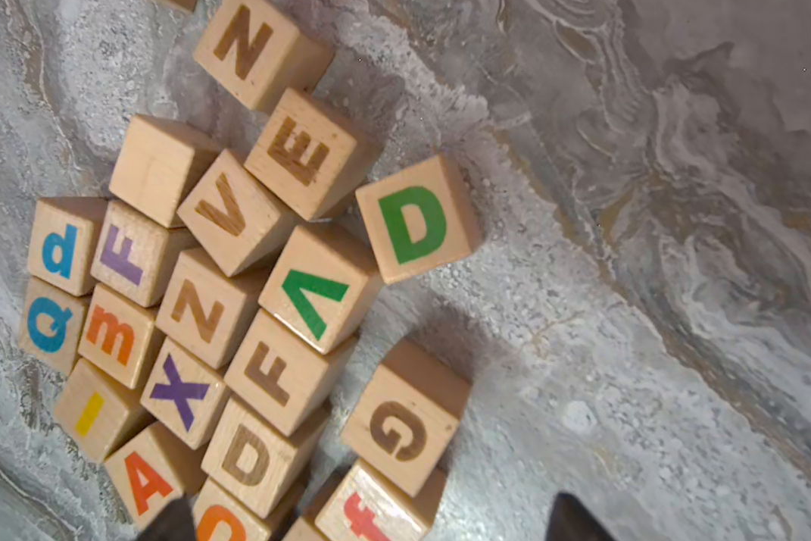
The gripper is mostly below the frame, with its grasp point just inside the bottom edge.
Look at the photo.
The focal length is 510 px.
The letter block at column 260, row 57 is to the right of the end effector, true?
No

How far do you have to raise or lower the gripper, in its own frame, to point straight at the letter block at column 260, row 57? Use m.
The gripper should go 0.063 m up.

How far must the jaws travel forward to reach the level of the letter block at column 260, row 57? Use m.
Close to 0.109 m.

